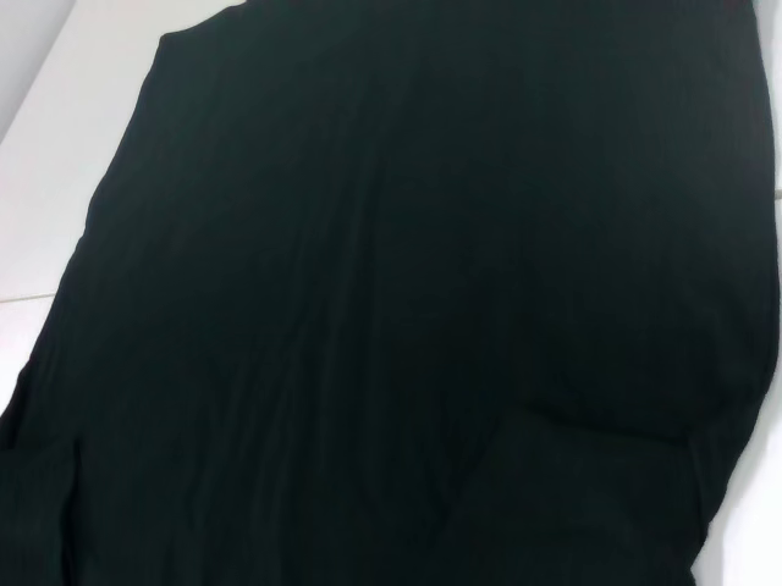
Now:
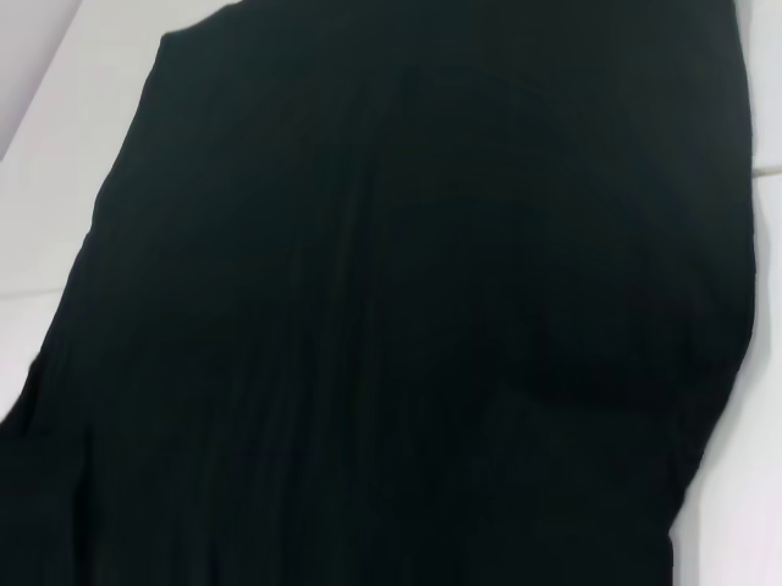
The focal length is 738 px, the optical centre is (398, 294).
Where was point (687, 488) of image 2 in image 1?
[710, 523]
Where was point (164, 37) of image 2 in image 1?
[163, 38]
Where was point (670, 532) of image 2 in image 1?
[692, 568]
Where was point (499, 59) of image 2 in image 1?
[509, 69]
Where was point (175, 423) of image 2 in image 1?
[169, 438]
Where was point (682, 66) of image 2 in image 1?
[701, 81]
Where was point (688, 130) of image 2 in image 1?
[708, 147]
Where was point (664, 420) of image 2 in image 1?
[684, 451]
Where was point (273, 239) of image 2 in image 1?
[273, 249]
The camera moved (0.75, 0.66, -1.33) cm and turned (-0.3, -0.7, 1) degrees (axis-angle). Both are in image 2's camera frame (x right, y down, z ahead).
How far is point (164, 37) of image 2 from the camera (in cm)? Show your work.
In image 1: (163, 38)
Lens distortion: small
With the camera's turn undone = (163, 38) rotated by (0.3, 0.7, -1) degrees = (168, 39)
Disparity in x = 168 - 164 = 4 px, too small to triangulate
Depth by eye ≈ 72.8 cm
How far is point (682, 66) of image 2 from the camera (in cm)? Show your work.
In image 1: (701, 81)
Lens distortion: small
With the camera's turn undone = (701, 81) rotated by (0.3, 0.7, -1) degrees = (708, 70)
Disparity in x = 708 - 682 = 26 px
Pixels from centre = 708 - 398 = 310 px
Depth = (focal length · move right - pixels from centre · move ahead) / disparity = (738 · 0.75 - 310 · (-1.33)) / 26 = (553.5 - (-412.3)) / 26 = 965.8 / 26 = 37.1 cm
